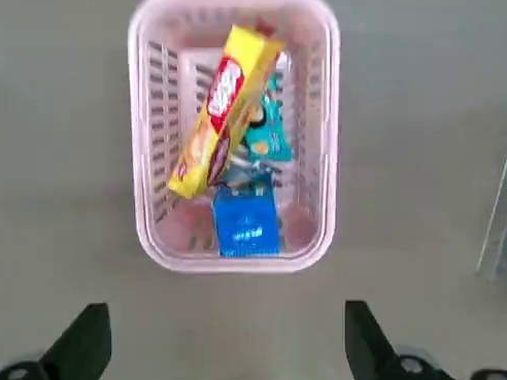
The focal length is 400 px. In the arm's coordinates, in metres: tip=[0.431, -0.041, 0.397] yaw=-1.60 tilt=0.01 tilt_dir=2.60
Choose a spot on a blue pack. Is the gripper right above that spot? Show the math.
Blue pack: at (245, 209)
Spot straight below the gripper: (249, 168)
Error right in the picture ≈ 0.000 m
Error up in the picture ≈ -0.015 m
Picture right, in the arm's axes = (cos(yaw), sin(yaw)) = (cos(-1.60), sin(-1.60)) = (-0.029, -1.000)
Picture up, in the arm's axes = (-sin(yaw), cos(yaw)) = (1.000, -0.029)
Move = error right × picture right + error up × picture up = 0.000 × (-0.029, -1.000) + (-0.015) × (1.000, -0.029) = (-0.015, 0.000) m
Target = tip + move = (0.431, -0.041) + (-0.015, 0.000) = (0.416, -0.041) m
Length of the move = √((-0.015)² + 0.000²) = 0.015 m
Lined up (within 0.02 m)? 0.015 < 0.02, so yes
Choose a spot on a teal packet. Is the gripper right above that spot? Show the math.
Teal packet: at (266, 142)
Spot straight below the gripper: (249, 168)
Error right in the picture ≈ 0.023 m
Error up in the picture ≈ 0.037 m
Picture right, in the arm's axes = (cos(yaw), sin(yaw)) = (cos(-1.60), sin(-1.60)) = (-0.029, -1.000)
Picture up, in the arm's axes = (-sin(yaw), cos(yaw)) = (1.000, -0.029)
Move = error right × picture right + error up × picture up = 0.023 × (-0.029, -1.000) + 0.037 × (1.000, -0.029) = (0.036, -0.024) m
Target = tip + move = (0.431, -0.041) + (0.036, -0.024) = (0.467, -0.065) m
Length of the move = √(0.036² + (-0.024)²) = 0.043 m
Lined up (within 0.02 m)? 0.043 ≥ 0.02, so no
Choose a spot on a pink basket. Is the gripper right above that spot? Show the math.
Pink basket: at (181, 24)
Spot straight below the gripper: (249, 168)
Error right in the picture ≈ -0.070 m
Error up in the picture ≈ 0.171 m
Picture right, in the arm's axes = (cos(yaw), sin(yaw)) = (cos(-1.60), sin(-1.60)) = (-0.029, -1.000)
Picture up, in the arm's axes = (-sin(yaw), cos(yaw)) = (1.000, -0.029)
Move = error right × picture right + error up × picture up = -0.070 × (-0.029, -1.000) + 0.171 × (1.000, -0.029) = (0.173, 0.065) m
Target = tip + move = (0.431, -0.041) + (0.173, 0.065) = (0.604, 0.024) m
Length of the move = √(0.173² + 0.065²) = 0.185 m
Lined up (within 0.02 m)? 0.185 ≥ 0.02, so no
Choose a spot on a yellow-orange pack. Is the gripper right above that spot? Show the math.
Yellow-orange pack: at (249, 55)
Spot straight below the gripper: (249, 168)
Error right in the picture ≈ 0.004 m
Error up in the picture ≈ 0.131 m
Picture right, in the arm's axes = (cos(yaw), sin(yaw)) = (cos(-1.60), sin(-1.60)) = (-0.029, -1.000)
Picture up, in the arm's axes = (-sin(yaw), cos(yaw)) = (1.000, -0.029)
Move = error right × picture right + error up × picture up = 0.004 × (-0.029, -1.000) + 0.131 × (1.000, -0.029) = (0.131, -0.008) m
Target = tip + move = (0.431, -0.041) + (0.131, -0.008) = (0.562, -0.049) m
Length of the move = √(0.131² + (-0.008)²) = 0.131 m
Lined up (within 0.02 m)? 0.131 ≥ 0.02, so no
